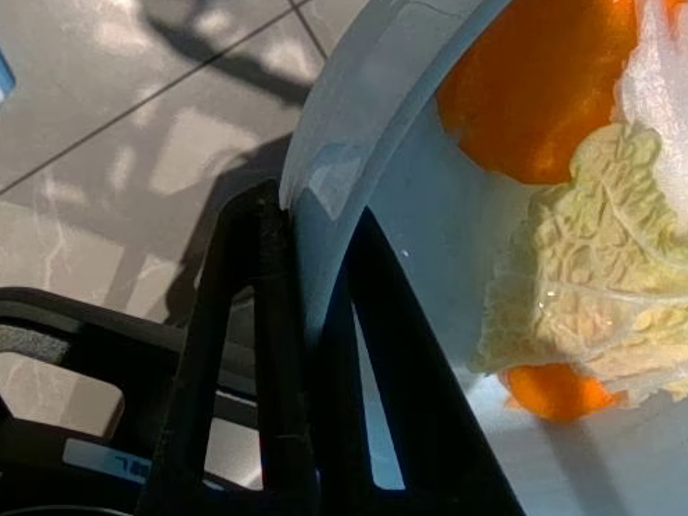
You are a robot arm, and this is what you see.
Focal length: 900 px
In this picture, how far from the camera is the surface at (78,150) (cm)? approximately 68.9 centimeters
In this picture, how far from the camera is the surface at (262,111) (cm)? approximately 69.1 centimeters
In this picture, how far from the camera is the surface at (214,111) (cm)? approximately 68.7 centimeters
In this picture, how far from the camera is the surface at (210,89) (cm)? approximately 67.8 centimeters
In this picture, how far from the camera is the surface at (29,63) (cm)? approximately 65.2 centimeters
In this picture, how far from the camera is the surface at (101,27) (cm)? approximately 64.7 centimeters
